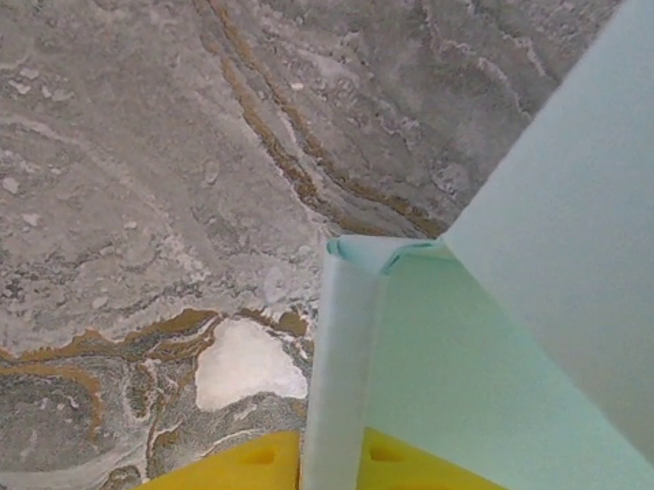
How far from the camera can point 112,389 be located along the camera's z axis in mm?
99

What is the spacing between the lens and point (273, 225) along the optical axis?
10.1cm

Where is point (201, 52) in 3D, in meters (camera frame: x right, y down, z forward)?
(-0.023, -0.034, 0.096)

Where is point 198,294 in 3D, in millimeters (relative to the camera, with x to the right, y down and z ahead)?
(-24, 9, 100)

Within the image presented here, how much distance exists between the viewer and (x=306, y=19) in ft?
0.322

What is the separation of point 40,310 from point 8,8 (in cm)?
5.3

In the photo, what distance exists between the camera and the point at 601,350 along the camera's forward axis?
102 millimetres

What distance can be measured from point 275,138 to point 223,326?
0.120 ft

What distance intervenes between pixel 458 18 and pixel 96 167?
0.072 metres

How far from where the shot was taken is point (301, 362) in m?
0.103

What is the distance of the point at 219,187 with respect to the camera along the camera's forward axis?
0.098 meters

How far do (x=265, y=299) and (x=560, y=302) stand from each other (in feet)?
0.179

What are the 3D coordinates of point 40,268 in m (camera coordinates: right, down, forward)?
(-0.052, 0.004, 0.095)

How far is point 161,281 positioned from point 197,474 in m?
0.038

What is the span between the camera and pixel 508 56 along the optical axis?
0.342 feet

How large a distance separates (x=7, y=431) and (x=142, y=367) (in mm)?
28

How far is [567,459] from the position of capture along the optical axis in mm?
106

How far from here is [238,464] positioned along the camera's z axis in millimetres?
75
